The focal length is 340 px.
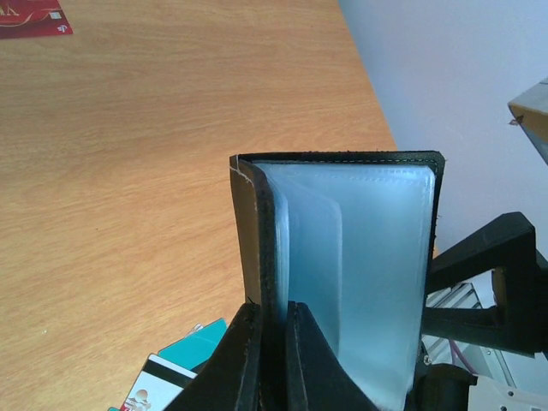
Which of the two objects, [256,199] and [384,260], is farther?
[384,260]

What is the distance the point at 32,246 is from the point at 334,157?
1.148ft

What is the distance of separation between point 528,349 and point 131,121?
43.4cm

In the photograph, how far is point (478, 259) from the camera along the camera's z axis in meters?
0.14

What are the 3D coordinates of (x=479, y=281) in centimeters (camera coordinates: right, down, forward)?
(42.9, 16.2, 68.6)

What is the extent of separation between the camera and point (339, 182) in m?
0.11

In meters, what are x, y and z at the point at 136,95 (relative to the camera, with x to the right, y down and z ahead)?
(-0.175, -0.140, 0.433)

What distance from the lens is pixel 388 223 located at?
0.381 feet

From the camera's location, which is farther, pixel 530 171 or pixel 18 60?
pixel 530 171

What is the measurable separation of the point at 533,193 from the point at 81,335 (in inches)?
27.23

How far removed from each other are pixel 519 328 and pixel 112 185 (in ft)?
1.28

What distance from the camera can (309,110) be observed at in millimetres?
586

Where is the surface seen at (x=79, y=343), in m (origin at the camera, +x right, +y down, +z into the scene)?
(-0.195, 0.143, 0.337)

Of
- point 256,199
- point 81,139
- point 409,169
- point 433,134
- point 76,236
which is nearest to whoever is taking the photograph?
point 256,199

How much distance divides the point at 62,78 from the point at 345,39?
53.4 centimetres

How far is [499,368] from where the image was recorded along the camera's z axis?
26.42 inches

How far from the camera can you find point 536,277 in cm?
14.3

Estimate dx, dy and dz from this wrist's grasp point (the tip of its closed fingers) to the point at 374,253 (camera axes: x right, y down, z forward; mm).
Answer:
(35, -16, 22)

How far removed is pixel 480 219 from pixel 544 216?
0.10m

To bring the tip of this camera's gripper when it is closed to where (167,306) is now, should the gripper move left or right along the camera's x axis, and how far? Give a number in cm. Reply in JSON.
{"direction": "left", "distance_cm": 12.2}

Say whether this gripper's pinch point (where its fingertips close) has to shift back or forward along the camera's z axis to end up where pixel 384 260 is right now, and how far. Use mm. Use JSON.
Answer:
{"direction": "forward", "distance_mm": 24}

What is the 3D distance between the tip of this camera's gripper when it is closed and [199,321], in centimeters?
33.7

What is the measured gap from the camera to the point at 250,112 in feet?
1.70

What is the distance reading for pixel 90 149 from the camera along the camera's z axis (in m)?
0.39

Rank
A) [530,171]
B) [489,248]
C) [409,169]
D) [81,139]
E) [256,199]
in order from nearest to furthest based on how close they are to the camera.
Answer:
[256,199], [409,169], [489,248], [81,139], [530,171]

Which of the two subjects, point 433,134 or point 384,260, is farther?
point 433,134

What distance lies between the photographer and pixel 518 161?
56.6cm
